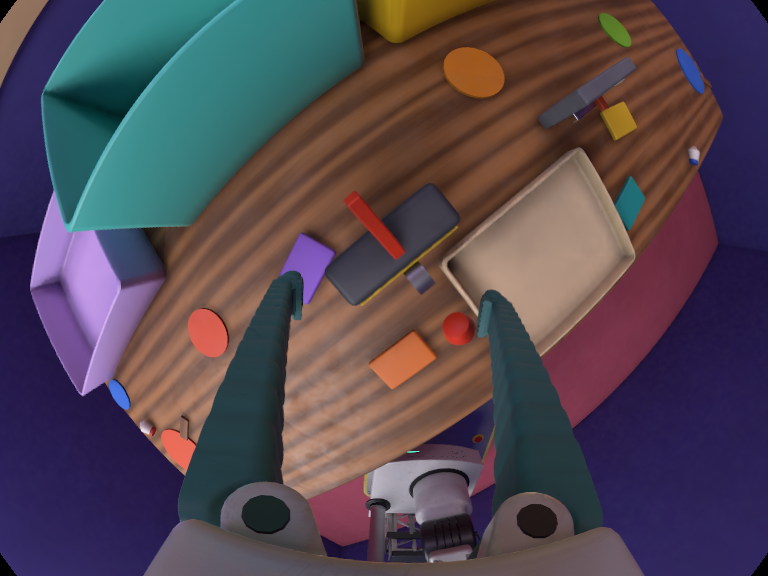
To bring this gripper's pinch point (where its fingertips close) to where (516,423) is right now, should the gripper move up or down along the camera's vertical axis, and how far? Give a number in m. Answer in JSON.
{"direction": "down", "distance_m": 0.032}

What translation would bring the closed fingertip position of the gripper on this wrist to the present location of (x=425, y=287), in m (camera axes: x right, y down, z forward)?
(0.034, -0.015, -0.014)

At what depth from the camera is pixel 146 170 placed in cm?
20.7

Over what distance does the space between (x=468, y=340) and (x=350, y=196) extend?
0.16 meters

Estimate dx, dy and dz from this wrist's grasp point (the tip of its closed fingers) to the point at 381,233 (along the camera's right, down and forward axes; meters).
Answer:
(-0.010, -0.060, -0.068)

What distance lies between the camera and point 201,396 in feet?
1.49

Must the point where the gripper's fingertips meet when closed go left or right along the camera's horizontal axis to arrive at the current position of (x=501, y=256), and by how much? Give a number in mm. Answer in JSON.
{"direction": "right", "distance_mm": 162}

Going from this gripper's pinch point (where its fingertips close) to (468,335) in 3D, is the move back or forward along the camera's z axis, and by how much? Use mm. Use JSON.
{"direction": "back", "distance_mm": 67}

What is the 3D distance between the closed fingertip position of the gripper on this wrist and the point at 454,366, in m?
0.20

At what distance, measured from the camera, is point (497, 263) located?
0.38 m

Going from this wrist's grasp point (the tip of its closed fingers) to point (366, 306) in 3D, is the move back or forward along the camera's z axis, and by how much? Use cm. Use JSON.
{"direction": "forward", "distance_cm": 10.8}

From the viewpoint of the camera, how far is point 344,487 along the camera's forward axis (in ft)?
4.60

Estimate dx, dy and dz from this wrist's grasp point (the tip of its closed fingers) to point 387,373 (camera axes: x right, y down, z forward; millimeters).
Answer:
(-3, 117, 116)

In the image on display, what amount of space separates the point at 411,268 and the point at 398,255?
3.2cm

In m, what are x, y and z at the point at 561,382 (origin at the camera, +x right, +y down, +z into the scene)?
(0.953, 0.507, 1.244)

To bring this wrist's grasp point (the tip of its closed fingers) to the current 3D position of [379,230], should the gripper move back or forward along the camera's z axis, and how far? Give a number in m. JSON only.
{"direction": "back", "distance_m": 0.071}

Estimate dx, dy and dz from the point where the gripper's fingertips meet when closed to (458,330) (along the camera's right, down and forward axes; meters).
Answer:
(0.055, 0.022, -0.069)

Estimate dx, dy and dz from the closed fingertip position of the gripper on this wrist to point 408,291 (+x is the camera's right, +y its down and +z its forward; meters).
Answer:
(0.027, -0.009, 0.103)

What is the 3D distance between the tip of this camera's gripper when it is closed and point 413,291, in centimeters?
10.9
